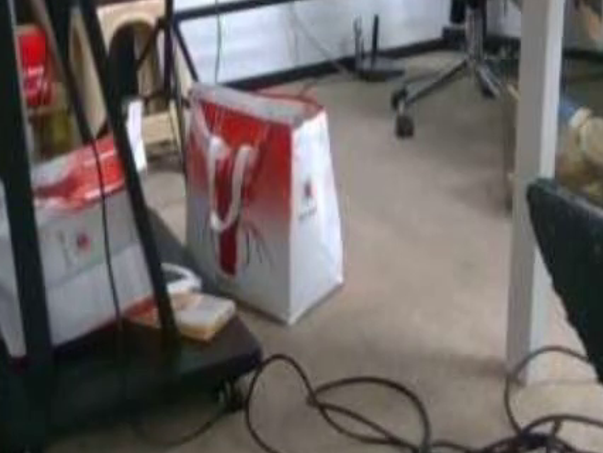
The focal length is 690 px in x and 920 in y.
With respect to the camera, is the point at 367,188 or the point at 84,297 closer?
the point at 84,297

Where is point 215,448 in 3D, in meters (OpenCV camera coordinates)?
(-0.128, 0.244, 1.020)

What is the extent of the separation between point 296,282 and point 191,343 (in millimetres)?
278

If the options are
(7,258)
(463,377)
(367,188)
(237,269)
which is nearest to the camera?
(7,258)

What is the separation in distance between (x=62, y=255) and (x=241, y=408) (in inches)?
13.08

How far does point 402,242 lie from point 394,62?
181.9 centimetres

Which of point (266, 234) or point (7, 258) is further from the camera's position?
point (266, 234)

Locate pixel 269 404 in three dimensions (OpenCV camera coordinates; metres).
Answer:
(-0.054, 0.210, 1.113)

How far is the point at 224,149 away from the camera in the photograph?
52.37 inches

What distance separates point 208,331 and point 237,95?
0.40 metres

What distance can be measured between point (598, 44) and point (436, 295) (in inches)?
32.49

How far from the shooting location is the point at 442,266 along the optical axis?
1.52 m

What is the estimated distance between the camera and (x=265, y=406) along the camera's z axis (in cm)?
110.6

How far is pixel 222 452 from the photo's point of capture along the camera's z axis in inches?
39.93

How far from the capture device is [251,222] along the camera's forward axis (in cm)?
132.0

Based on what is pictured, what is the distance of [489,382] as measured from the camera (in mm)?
1156

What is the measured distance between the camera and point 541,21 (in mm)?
990

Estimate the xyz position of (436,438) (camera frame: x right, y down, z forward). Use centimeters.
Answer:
(18.7, 22.4, 104.1)

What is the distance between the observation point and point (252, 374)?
3.851 ft

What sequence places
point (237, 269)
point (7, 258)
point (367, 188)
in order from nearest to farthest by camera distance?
1. point (7, 258)
2. point (237, 269)
3. point (367, 188)

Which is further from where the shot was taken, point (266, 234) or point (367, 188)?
point (367, 188)

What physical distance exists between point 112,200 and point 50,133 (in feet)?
4.46

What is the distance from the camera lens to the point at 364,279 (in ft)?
4.86
